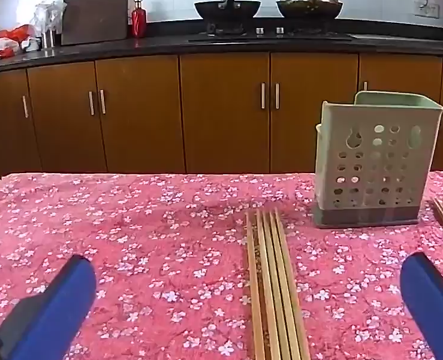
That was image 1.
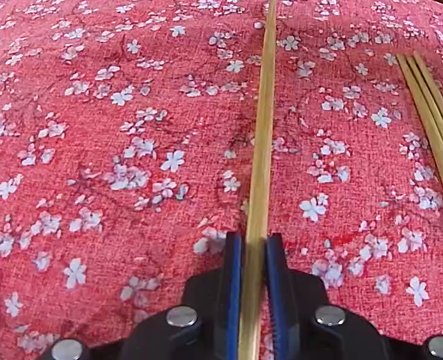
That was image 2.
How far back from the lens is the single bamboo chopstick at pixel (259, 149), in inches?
Approx. 6.0 inches
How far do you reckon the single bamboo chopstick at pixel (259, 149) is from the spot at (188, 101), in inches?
Approx. 1.8 inches
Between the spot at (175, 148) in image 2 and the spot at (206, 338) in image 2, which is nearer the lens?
The spot at (206, 338) in image 2
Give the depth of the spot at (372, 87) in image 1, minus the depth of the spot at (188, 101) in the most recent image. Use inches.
51.2 inches
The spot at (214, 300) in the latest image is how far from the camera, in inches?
Approx. 3.5 inches
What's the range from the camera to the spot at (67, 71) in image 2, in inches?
Approx. 7.3 inches
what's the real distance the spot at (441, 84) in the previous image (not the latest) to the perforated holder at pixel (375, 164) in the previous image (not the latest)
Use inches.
Approx. 55.7 inches
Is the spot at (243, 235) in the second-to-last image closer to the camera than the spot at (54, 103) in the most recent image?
No
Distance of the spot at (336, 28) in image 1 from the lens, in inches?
Approx. 74.9 inches
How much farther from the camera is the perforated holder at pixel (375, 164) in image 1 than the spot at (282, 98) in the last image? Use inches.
7.6 inches
